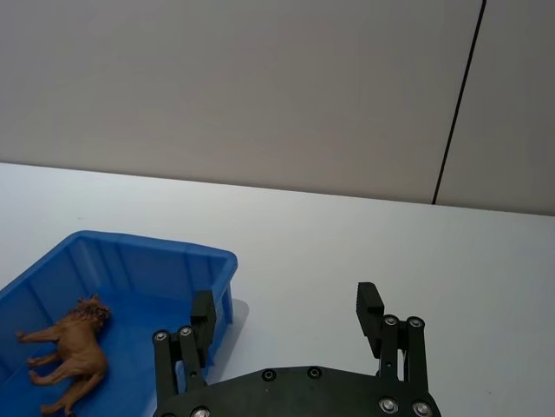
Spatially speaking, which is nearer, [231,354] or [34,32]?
[231,354]

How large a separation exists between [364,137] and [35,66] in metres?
0.54

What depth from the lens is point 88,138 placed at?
606 mm

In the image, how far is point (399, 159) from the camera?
49.5 centimetres

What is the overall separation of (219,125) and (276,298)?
0.967ft

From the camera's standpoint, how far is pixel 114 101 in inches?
21.82

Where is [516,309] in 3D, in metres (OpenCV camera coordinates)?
(0.245, 0.102, 0.345)

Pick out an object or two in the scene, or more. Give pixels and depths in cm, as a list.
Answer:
- box (157, 259): 33.4 cm
- brown doll (74, 353): 28.1 cm

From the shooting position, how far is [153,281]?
35.3 centimetres

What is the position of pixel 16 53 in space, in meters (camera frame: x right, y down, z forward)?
(-0.420, -0.252, 0.548)

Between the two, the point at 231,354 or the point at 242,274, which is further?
the point at 242,274

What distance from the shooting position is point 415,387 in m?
0.11

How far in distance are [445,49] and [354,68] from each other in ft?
0.36

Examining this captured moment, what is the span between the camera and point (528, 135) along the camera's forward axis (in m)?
0.44

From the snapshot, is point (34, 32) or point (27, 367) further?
point (34, 32)

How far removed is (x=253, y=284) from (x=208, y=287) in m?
0.06

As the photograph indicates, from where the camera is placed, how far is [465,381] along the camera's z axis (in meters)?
0.28

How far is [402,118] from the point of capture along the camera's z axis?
1.520ft
